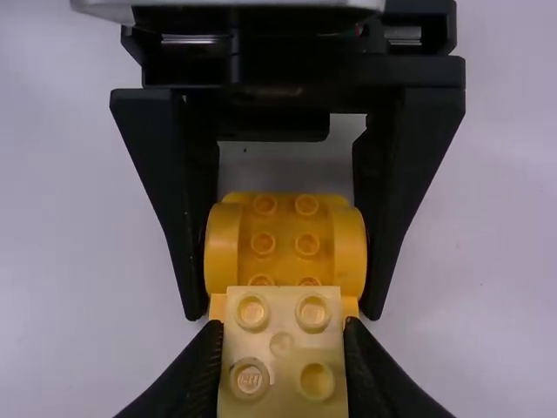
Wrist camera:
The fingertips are 37 mm off the work surface.
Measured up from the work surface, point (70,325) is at 0 mm.
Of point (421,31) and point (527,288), point (421,31) is higher.
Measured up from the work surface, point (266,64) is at 73 mm.
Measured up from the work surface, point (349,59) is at 73 mm.
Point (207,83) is 66 mm above the work surface.
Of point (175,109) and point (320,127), point (320,127) is lower.
